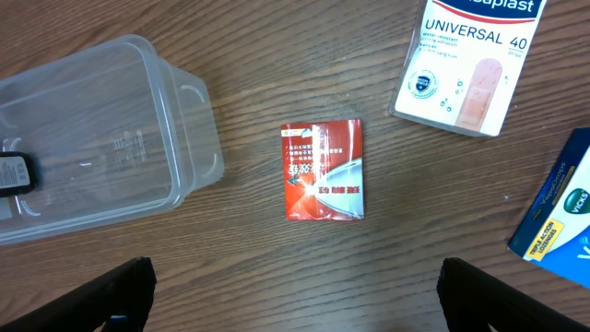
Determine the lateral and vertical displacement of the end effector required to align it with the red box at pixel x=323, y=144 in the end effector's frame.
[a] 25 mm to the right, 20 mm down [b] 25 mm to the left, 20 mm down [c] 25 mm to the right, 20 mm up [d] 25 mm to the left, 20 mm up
[a] 25 mm to the right, 20 mm down
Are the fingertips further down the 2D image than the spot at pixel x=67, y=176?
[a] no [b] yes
[b] yes
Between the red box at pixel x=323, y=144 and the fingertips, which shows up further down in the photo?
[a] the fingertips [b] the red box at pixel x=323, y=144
[a] the fingertips
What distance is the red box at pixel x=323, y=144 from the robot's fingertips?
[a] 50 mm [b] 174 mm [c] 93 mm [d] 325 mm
[b] 174 mm
